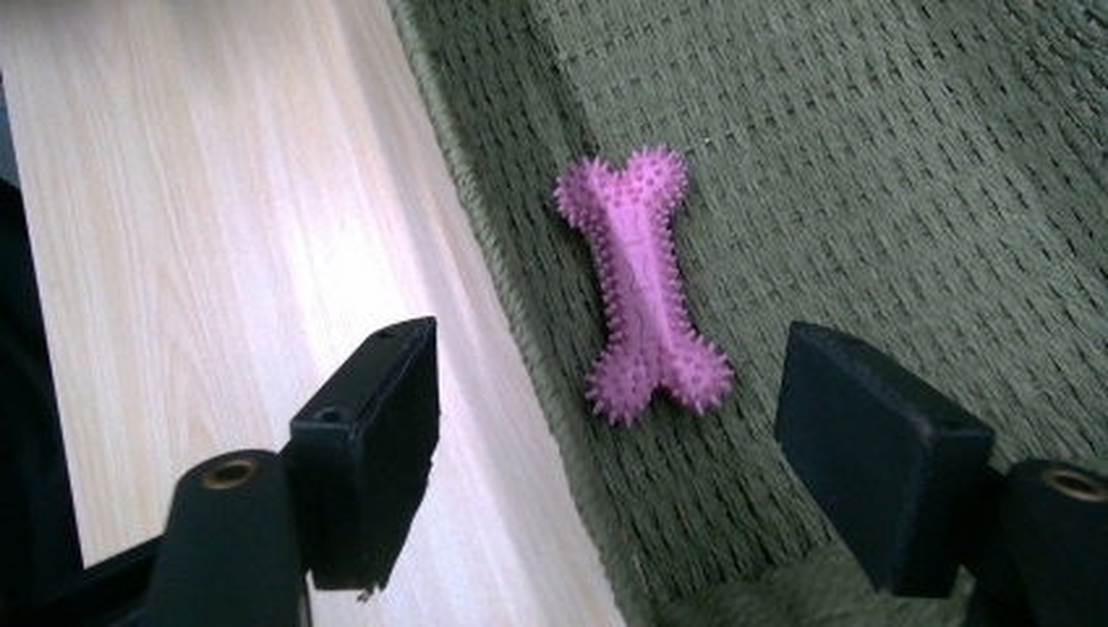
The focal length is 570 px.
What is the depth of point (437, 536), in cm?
25.4
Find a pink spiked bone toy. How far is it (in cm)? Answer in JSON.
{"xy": [620, 205], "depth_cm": 24.1}
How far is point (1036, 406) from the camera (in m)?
0.231
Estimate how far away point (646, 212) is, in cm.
24.0
